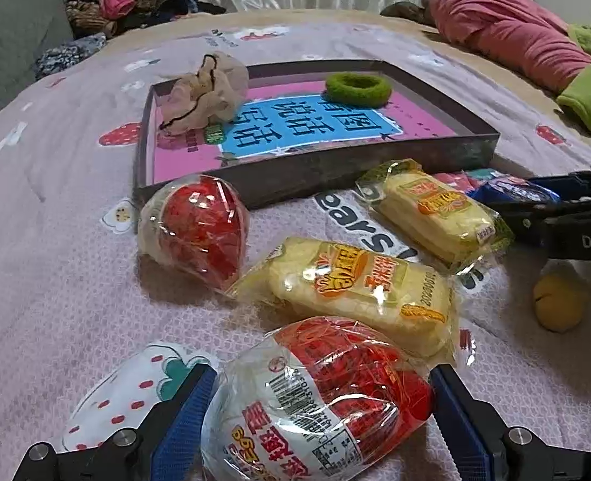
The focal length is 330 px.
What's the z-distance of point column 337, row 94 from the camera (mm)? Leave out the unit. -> 338
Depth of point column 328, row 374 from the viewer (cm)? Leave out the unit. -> 8.3
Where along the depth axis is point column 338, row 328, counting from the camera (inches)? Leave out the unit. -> 3.9
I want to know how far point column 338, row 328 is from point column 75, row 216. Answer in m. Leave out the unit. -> 0.214
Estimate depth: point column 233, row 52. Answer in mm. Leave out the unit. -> 498
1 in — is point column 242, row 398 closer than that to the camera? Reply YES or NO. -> NO
